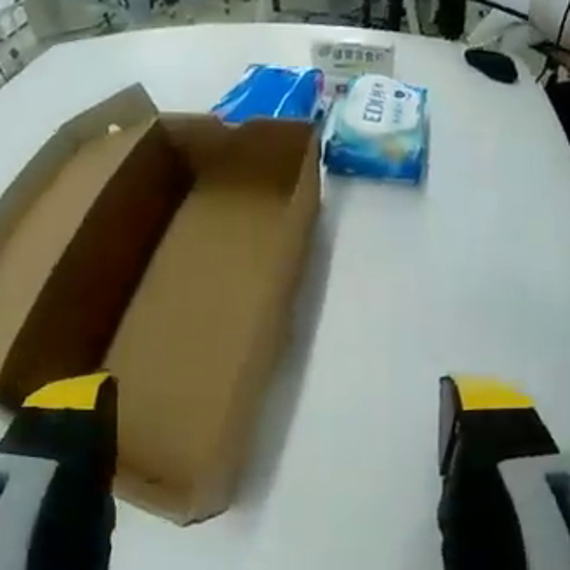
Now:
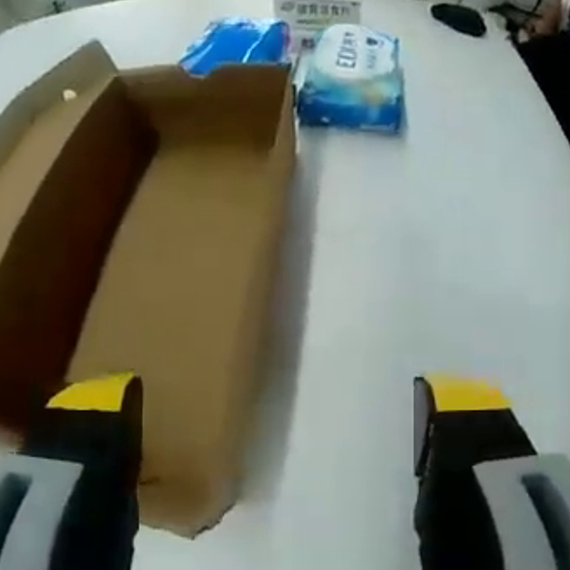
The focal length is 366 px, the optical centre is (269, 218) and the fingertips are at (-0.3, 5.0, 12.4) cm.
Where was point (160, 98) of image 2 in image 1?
[197, 143]
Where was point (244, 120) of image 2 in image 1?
[271, 170]
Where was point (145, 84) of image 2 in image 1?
[183, 129]
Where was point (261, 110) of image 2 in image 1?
[286, 163]
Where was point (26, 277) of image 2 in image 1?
[67, 295]
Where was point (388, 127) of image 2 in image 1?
[409, 180]
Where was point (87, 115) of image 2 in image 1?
[129, 155]
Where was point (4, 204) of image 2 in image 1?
[46, 229]
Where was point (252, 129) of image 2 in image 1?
[278, 178]
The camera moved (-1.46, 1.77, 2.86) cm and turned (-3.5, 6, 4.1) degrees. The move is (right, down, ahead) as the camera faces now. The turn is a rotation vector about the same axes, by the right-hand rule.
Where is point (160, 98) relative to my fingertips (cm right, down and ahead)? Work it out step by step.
Match in image 1: (197, 143)
Lens distortion: too large to triangulate
Depth by eye: about 29.5 cm
Right of the camera: about -9.4 cm
Down from the camera: about -10.4 cm
From the fingertips = (right, down, depth) - fingertips = (-9.4, -10.4, 29.5) - (-0.3, 5.0, 12.4) = (-9.1, -15.4, 17.1) cm
Between the fingers? no
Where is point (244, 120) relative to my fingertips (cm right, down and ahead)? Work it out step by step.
Match in image 1: (271, 170)
Lens distortion: small
With the camera's turn undone = (271, 170) rotated by (3.5, -6, -4.1) degrees = (228, 148)
Parallax in y = 148 - 120 = 28 px
Pixels from centre = 148 - 218 = -70 px
Depth = (focal length * move down - pixels from centre * move ahead) / parallax = (366 * 1.77 - (-70) * 2.86) / 28 = (647.82 - (-200.2)) / 28 = 848.02 / 28 = 30.3 cm
Right of the camera: about -2.2 cm
Down from the camera: about -8.3 cm
From the fingertips = (right, down, depth) - fingertips = (-2.2, -8.3, 30.3) - (-0.3, 5.0, 12.4) = (-1.9, -13.3, 17.9) cm
Between the fingers? no
